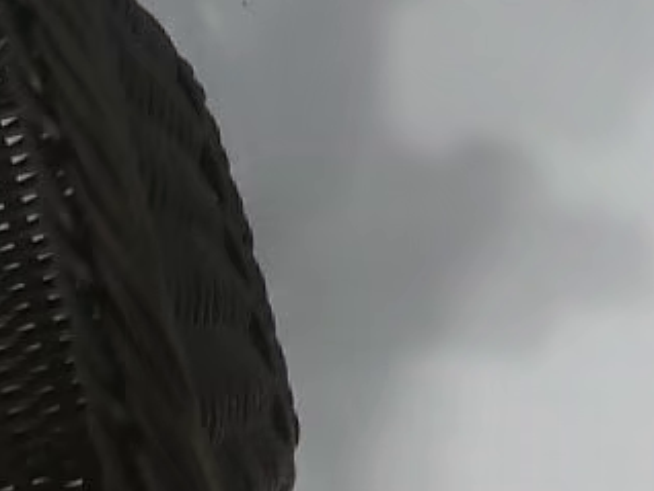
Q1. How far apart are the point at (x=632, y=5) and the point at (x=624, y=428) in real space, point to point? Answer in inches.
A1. 4.9 in

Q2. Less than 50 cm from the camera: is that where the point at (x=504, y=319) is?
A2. Yes

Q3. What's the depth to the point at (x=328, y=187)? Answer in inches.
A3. 13.2 in

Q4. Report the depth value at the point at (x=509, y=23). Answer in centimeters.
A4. 32.3 cm

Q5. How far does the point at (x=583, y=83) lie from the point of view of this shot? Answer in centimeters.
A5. 31.2 cm

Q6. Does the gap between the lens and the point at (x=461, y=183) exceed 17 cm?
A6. Yes

